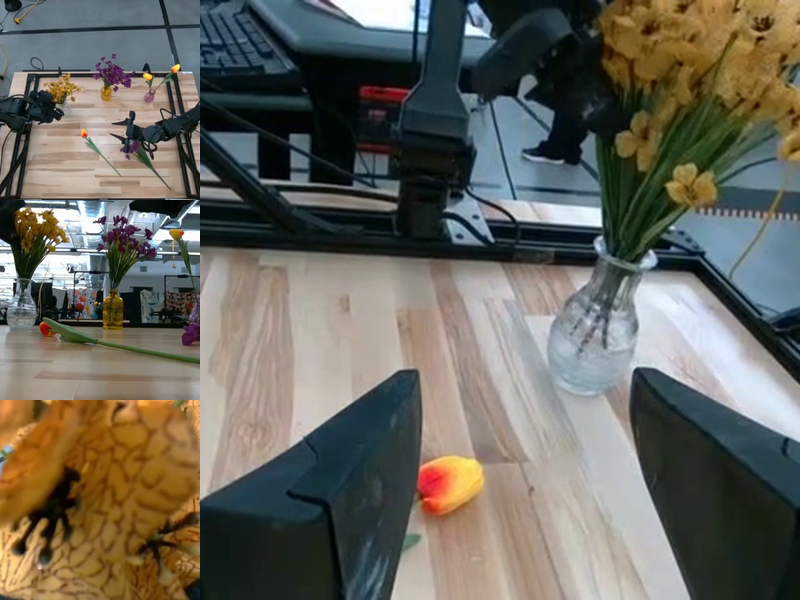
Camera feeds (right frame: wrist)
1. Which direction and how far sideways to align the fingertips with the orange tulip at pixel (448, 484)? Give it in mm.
Left by 30 millimetres
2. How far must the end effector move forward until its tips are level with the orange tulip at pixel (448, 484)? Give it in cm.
~18.7 centimetres
